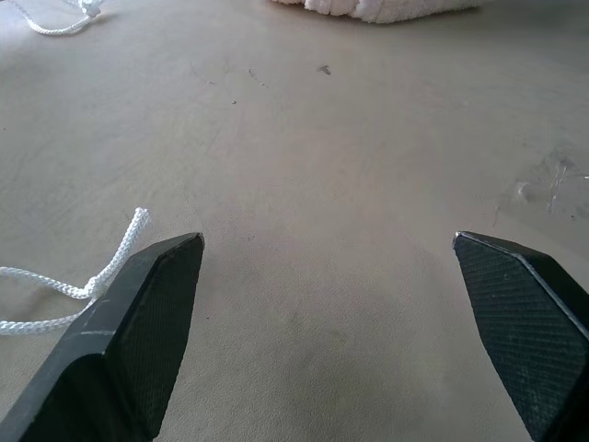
[request] At what distance from the camera does the surface at x=246, y=62 appear? Round it.
[reply] 0.19 m
[request] At what distance from the camera does the surface at x=493, y=329 appear? Round it.
[reply] 0.08 m
[request] At what distance from the camera does the surface at x=542, y=319 appear? Round it.
[reply] 0.07 m
